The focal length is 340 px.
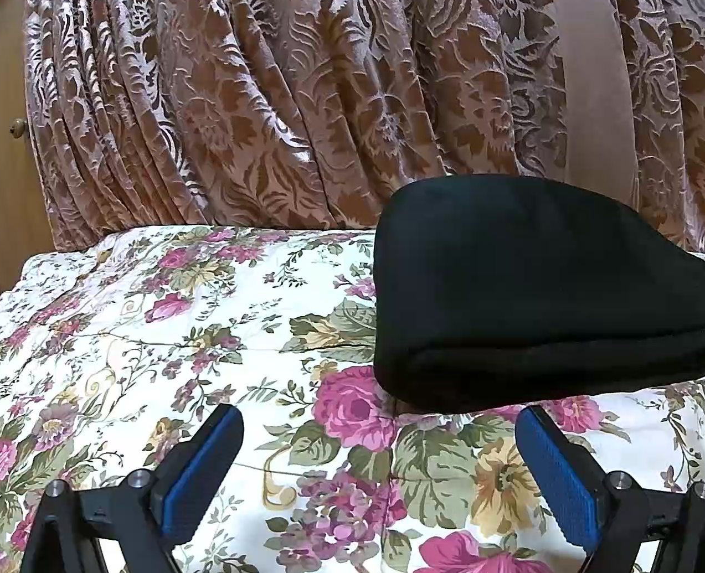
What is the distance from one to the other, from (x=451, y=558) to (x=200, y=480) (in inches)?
4.00

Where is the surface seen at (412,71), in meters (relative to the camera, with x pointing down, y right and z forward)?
(-0.263, 0.067, 0.349)

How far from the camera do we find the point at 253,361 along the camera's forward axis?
0.230 meters

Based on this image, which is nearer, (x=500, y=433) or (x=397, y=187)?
(x=500, y=433)

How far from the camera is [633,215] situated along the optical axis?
254 mm

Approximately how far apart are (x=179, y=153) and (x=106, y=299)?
0.903ft

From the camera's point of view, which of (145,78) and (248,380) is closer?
(248,380)

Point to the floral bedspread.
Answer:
(160,343)

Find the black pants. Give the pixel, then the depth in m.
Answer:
[543,288], 0.177 m

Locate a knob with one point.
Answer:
(19, 129)

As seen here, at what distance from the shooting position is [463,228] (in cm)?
23.1

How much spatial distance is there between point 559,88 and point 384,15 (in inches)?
9.37

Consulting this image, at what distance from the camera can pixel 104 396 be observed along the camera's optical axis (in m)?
0.209

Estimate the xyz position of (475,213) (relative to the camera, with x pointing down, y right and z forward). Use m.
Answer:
(-0.057, 0.094, 0.246)

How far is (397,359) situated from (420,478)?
0.193 feet

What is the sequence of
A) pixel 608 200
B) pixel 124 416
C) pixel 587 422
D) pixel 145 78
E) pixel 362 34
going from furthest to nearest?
pixel 145 78
pixel 362 34
pixel 608 200
pixel 124 416
pixel 587 422

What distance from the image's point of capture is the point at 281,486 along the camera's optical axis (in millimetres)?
143

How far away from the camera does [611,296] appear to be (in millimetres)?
169

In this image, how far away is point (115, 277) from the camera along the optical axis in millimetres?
415

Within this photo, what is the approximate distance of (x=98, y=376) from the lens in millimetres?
231
